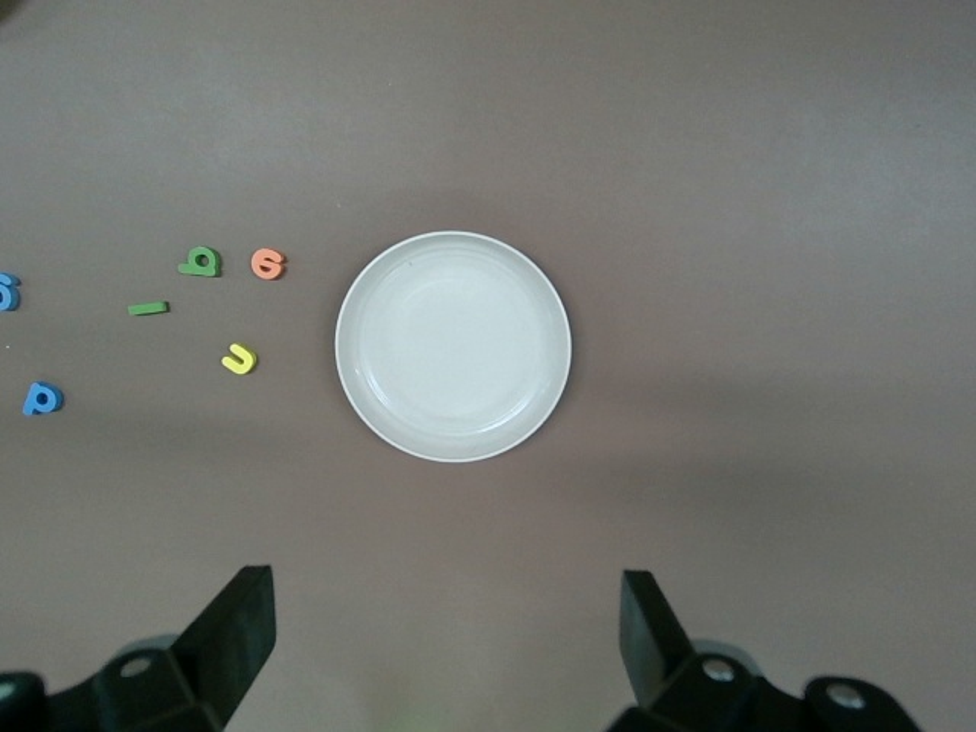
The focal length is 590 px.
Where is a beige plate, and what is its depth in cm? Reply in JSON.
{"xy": [453, 346], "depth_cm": 52.1}
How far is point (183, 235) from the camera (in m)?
0.502
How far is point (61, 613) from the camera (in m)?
0.587
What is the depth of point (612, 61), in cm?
47.0
